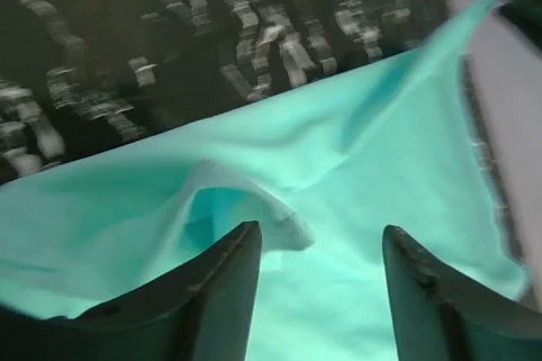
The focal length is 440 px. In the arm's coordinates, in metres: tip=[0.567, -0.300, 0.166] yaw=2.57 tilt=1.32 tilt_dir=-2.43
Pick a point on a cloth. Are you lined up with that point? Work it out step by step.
Cloth: at (368, 149)
Going straight down, the gripper lands at: (160, 262)
Error right in the picture ≈ 0.209 m
Error up in the picture ≈ 0.135 m
Picture right, in the arm's axes = (cos(yaw), sin(yaw)) = (cos(2.57), sin(2.57)) = (-0.841, 0.541)
Picture up, in the arm's axes = (-sin(yaw), cos(yaw)) = (-0.541, -0.841)
Move = error right · picture right + error up · picture up = 0.209 · (-0.841, 0.541) + 0.135 · (-0.541, -0.841) = (-0.249, 0.000) m
New position = tip + move = (0.567, -0.300) + (-0.249, 0.000) = (0.318, -0.300) m
Length of the move = √((-0.249)² + 0.000²) = 0.249 m
Lined up (within 0.02 m)? 0.249 ≥ 0.02, so no
